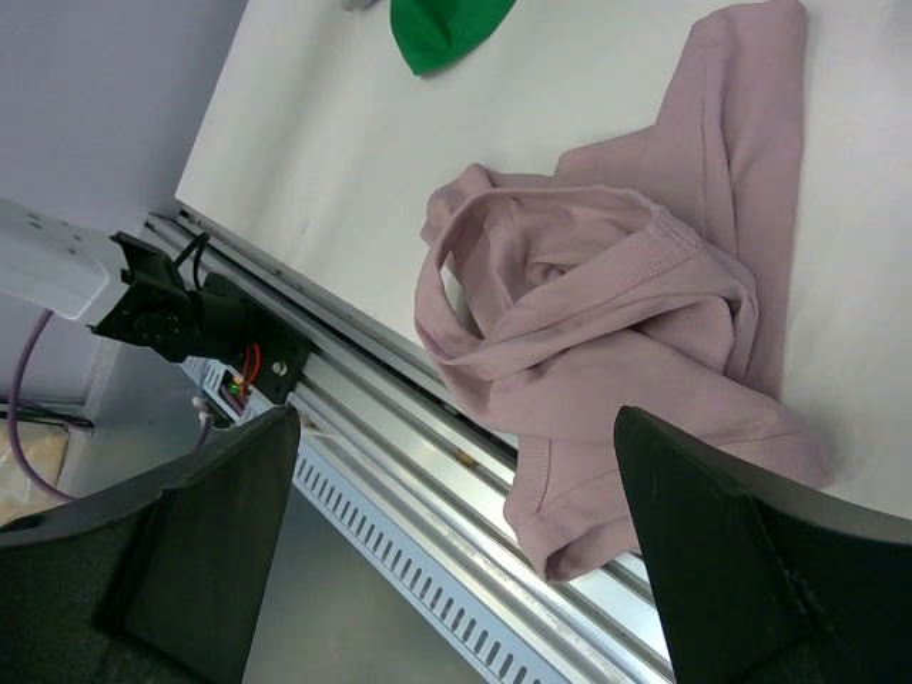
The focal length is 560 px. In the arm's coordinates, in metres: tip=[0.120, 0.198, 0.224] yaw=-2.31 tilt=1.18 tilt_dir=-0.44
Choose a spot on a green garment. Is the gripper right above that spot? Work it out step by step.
Green garment: pixel (435, 32)
Going straight down, the gripper lands at: (677, 444)
Offset right in the image: about -0.154 m
Offset up in the image: about 0.340 m
Image right, in the arm's axes = (cos(yaw), sin(yaw)) = (cos(-2.31), sin(-2.31)) = (-0.674, -0.739)
Image up, in the arm's axes = (-sin(yaw), cos(yaw)) = (0.739, -0.674)
Move = offset right * image right + offset up * image up = -0.154 * (-0.674, -0.739) + 0.340 * (0.739, -0.674) = (0.355, -0.115) m
Target = tip + move = (0.120, 0.198) + (0.355, -0.115) = (0.475, 0.083) m
Length of the move = sqrt(0.355^2 + (-0.115)^2) = 0.373 m
Lined up (within 0.02 m)? 0.373 >= 0.02, so no
